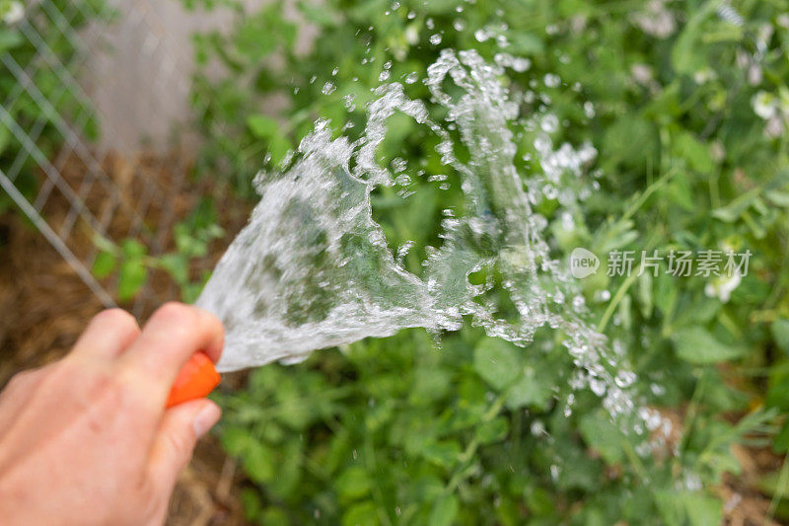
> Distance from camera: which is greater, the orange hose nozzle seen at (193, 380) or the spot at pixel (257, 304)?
The spot at pixel (257, 304).
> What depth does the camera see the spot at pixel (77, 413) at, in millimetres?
Roughly 324 millimetres.
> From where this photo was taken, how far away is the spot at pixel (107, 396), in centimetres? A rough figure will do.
Roughly 33 centimetres.
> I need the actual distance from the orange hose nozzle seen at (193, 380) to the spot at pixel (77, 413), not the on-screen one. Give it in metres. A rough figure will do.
Roughly 0.06 metres.
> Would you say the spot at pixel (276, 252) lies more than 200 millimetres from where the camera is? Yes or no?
Yes.
